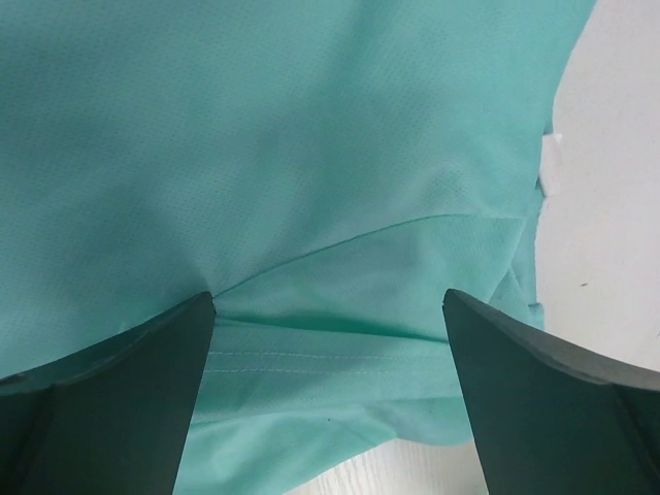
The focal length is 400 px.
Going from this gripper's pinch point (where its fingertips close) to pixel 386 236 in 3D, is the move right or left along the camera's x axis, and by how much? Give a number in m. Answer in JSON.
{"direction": "right", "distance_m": 0.028}

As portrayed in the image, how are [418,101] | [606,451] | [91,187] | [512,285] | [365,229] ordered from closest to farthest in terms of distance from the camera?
[606,451]
[91,187]
[418,101]
[365,229]
[512,285]

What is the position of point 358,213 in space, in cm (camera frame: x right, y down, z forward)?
(1.3, -1.3, 17.0)

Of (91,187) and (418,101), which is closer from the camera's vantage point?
(91,187)

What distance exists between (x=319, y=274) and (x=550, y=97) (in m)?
0.127

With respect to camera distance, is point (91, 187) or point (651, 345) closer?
point (91, 187)

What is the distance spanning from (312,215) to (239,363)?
7.3 cm

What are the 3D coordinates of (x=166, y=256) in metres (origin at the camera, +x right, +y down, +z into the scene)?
(-0.061, 0.005, 0.149)

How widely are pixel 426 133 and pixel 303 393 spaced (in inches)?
5.07

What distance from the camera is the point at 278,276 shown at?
0.168 meters

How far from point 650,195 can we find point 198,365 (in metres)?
0.249

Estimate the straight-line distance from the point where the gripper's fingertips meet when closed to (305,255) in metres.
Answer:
0.027

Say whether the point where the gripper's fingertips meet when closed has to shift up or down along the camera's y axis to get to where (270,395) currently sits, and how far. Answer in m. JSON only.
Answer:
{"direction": "down", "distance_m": 0.052}

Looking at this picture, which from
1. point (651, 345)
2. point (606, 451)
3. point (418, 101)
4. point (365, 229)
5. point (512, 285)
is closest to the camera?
point (606, 451)

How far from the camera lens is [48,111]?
4.80 inches

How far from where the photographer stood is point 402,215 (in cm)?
17.8

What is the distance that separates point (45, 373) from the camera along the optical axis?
7.5cm

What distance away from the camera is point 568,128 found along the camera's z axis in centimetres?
18.2

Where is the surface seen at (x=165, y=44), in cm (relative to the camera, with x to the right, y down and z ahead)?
(-5.0, -6.1, 12.2)

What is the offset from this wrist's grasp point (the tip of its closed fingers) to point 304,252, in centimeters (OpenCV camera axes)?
(-0.9, -1.4, 2.2)

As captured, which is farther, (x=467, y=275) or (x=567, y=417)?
(x=467, y=275)

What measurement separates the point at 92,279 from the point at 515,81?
0.184 meters

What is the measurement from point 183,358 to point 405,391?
0.436 ft

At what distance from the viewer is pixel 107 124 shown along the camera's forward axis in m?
0.129

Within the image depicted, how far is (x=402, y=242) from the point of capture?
0.598ft

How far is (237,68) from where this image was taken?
133 mm

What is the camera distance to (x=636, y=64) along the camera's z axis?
0.180 m
